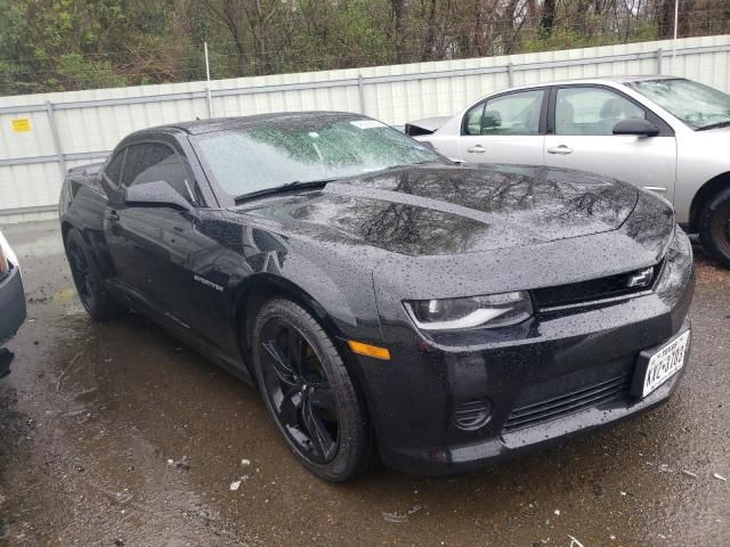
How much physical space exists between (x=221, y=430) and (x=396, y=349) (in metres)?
1.46

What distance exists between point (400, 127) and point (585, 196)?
806 centimetres

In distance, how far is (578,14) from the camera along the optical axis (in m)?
14.8

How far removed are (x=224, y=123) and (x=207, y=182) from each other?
28.7 inches

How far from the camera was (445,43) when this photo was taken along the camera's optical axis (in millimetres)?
14883

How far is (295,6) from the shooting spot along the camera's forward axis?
16.9 m

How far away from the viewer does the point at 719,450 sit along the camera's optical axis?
8.61ft

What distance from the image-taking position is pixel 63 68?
53.8 feet

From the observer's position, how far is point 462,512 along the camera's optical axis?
241cm

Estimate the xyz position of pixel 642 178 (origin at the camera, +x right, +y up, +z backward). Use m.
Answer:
(2.19, 0.75, -5.02)

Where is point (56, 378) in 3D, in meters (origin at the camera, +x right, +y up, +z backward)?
(-1.96, -0.67, -4.04)

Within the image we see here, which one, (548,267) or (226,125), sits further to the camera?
(226,125)

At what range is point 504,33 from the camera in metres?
14.6

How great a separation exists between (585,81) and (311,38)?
1193 cm

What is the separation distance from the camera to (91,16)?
18.6m

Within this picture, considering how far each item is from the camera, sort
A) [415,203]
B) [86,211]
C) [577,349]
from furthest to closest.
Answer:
[86,211] → [415,203] → [577,349]

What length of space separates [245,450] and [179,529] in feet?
1.82

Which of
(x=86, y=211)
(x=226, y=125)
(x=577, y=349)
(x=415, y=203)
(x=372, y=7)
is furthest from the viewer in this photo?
(x=372, y=7)

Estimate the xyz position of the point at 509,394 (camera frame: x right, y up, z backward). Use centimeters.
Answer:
(48, -40, -212)

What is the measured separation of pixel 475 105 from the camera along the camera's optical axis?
6.43 meters

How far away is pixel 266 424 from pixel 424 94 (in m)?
8.45

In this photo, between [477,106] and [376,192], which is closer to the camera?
[376,192]

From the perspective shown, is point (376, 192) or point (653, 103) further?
point (653, 103)
